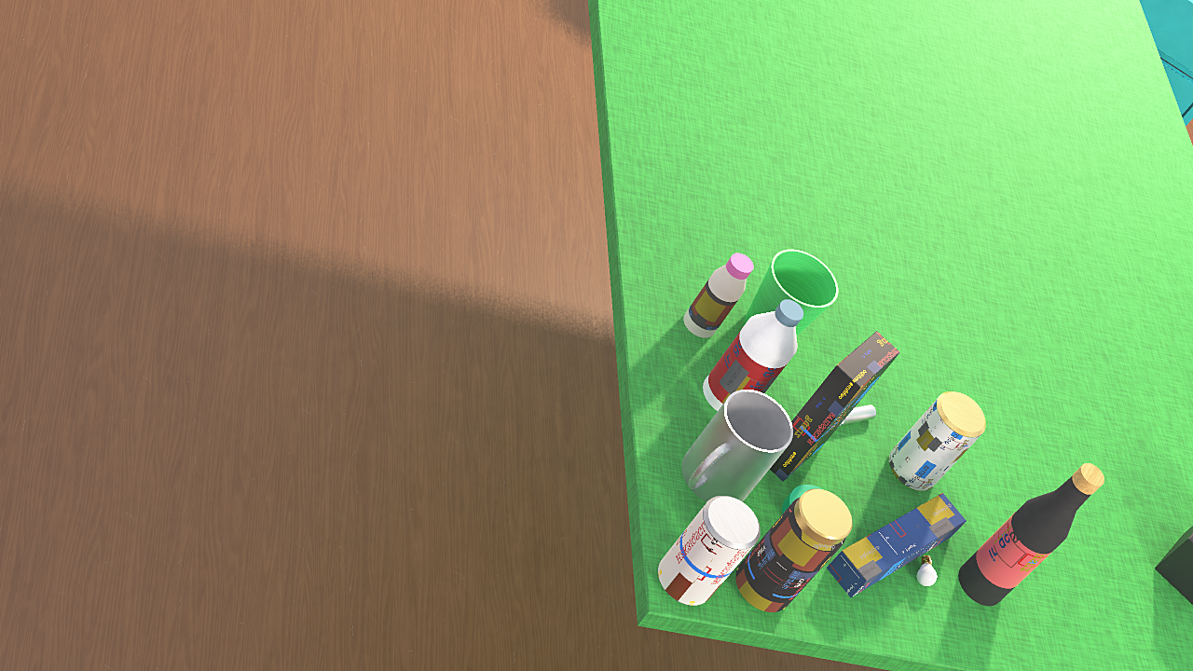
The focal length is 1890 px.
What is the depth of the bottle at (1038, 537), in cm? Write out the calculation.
Actual span ≈ 5.9 cm
Edges: (1014, 513), (1052, 551)
Apparent span = √((1052 − 1014)² + (551 − 513)²) = 54 px
Distance = focal length × actual span ÷ apparent span = 1890 × 5.9 ÷ 54 = 206.5 cm
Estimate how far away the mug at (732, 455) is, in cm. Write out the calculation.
Actual span ≈ 13.8 cm
Edges: (700, 498), (774, 400)
Apparent span = √((774 − 700)² + (498 − 400)²) = 123 px
Distance = focal length × actual span ÷ apparent span = 1890 × 13.8 ÷ 123 = 212.0 cm
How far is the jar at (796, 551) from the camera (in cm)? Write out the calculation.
Actual span ≈ 6.7 cm
Edges: (770, 528), (817, 571)
Apparent span = √((817 − 770)² + (571 − 528)²) = 64 px
Distance = focal length × actual span ÷ apparent span = 1890 × 6.7 ÷ 64 = 197.9 cm
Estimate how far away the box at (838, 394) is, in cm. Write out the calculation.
Actual span ≈ 20.6 cm
Edges: (773, 472), (885, 338)
Apparent span = √((885 − 773)² + (472 − 338)²) = 175 px
Distance = focal length × actual span ÷ apparent span = 1890 × 20.6 ÷ 175 = 222.5 cm
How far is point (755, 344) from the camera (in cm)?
214.9
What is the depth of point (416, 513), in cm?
289.1
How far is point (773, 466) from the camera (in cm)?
219.5
